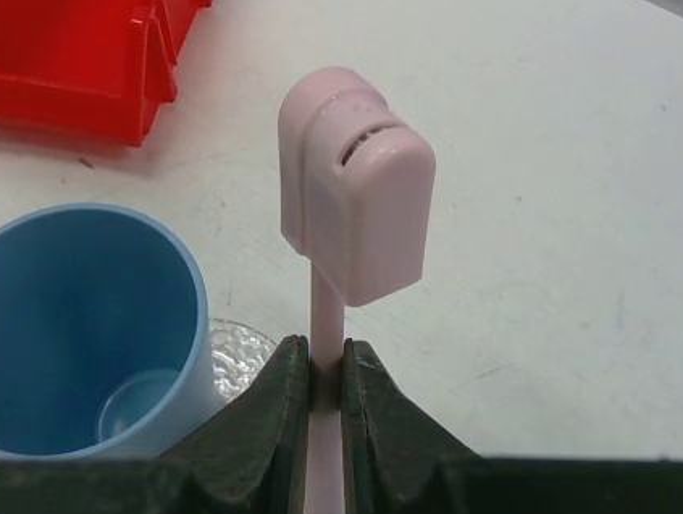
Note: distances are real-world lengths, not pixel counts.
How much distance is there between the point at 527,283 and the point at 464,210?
0.186 ft

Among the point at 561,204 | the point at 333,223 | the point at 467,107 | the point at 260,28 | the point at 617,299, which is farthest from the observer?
the point at 260,28

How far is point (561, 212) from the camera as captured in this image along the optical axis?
0.378 m

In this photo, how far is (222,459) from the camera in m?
0.078

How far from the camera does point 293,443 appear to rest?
8.7 centimetres

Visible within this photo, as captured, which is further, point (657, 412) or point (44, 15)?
point (44, 15)

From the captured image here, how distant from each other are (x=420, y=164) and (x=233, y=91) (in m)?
0.357

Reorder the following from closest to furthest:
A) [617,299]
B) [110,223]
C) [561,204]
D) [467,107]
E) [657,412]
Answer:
[110,223] < [657,412] < [617,299] < [561,204] < [467,107]

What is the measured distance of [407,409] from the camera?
99 mm

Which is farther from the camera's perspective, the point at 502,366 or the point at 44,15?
the point at 44,15

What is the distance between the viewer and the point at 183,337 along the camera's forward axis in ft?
0.889

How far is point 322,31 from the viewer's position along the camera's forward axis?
0.446 meters

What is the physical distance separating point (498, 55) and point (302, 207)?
387 mm

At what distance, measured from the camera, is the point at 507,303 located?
0.347 meters

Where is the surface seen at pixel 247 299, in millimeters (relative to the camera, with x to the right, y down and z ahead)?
(-51, 23, 344)

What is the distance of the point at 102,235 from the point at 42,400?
8.0cm

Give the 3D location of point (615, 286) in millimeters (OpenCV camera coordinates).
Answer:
(153, 17, 354)

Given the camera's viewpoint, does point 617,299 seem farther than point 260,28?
No

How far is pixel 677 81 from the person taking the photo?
0.433 metres

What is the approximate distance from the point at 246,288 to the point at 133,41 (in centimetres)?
14.4

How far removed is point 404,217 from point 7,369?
19.6cm

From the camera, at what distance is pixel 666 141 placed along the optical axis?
0.407 m

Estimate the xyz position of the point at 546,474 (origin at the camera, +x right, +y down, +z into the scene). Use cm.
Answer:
(1.1, 1.1, 3.3)
